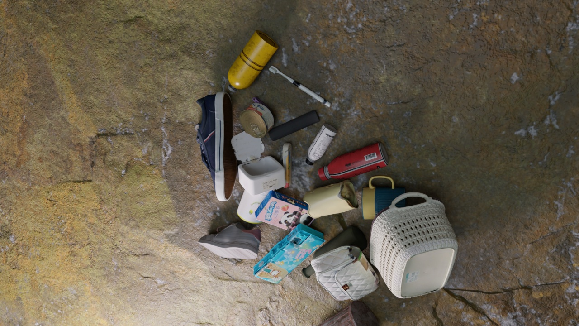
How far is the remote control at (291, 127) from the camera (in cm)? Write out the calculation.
Edge pixels: (269, 136), (318, 114)
Physical size across the view ≈ 14.2 cm
Size in pixels = √((318 - 269)² + (136 - 114)²) = 54 px
Focal length ≈ 420 px
Distance from the camera = focal length · physical size / size in pixels = 420 · 14.2 / 54 = 110.4 cm
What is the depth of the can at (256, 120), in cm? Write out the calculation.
Edge pixels: (244, 131), (268, 108)
Physical size across the view ≈ 8.7 cm
Size in pixels = √((268 - 244)² + (131 - 108)²) = 33 px
Distance from the camera = focal length · physical size / size in pixels = 420 · 8.7 / 33 = 110.7 cm
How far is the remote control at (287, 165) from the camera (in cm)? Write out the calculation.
Edge pixels: (287, 142), (286, 188)
Physical size across the view ≈ 12.3 cm
Size in pixels = √((287 - 286)² + (188 - 142)²) = 46 px
Distance from the camera = focal length · physical size / size in pixels = 420 · 12.3 / 46 = 112.3 cm
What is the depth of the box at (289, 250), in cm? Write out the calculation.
Edge pixels: (260, 278), (315, 229)
Physical size across the view ≈ 21.1 cm
Size in pixels = √((315 - 260)² + (278 - 229)²) = 74 px
Distance from the camera = focal length · physical size / size in pixels = 420 · 21.1 / 74 = 119.8 cm
